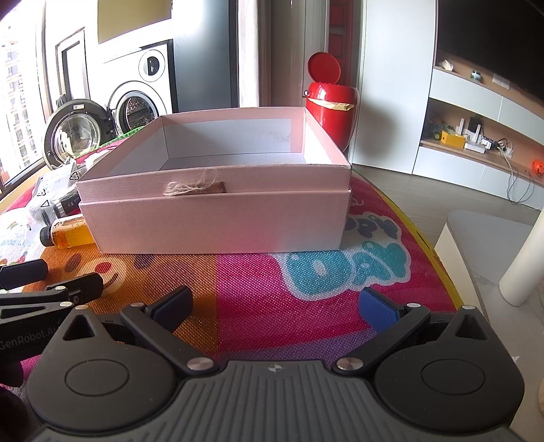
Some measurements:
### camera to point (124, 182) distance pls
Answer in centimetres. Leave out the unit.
14.4

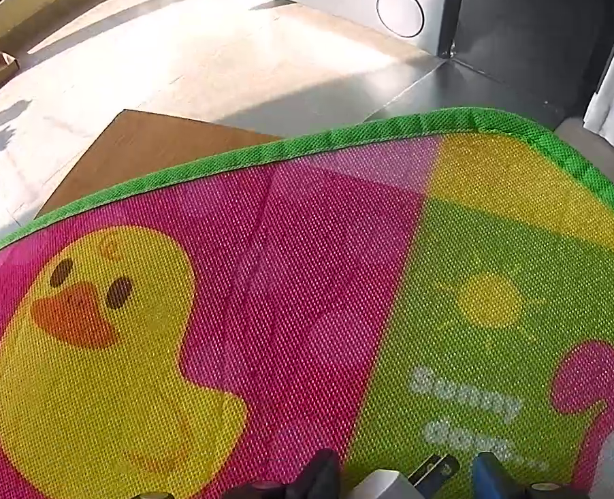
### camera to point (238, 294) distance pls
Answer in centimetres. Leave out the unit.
20.0

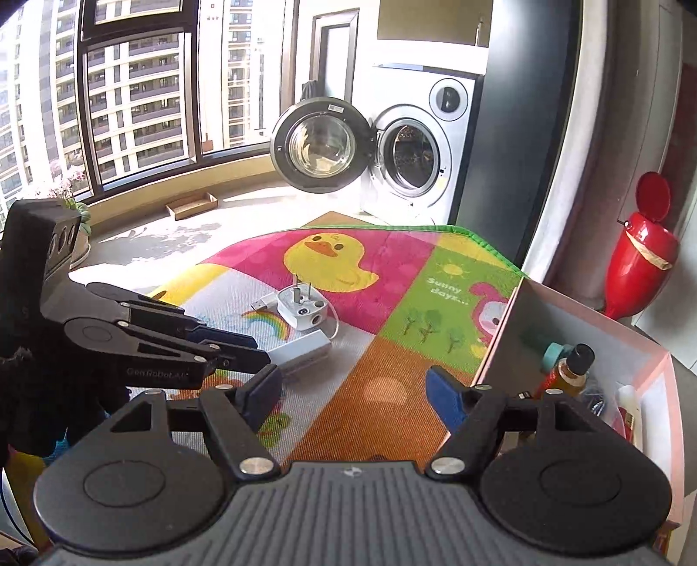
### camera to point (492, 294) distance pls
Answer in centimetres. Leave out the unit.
37.2

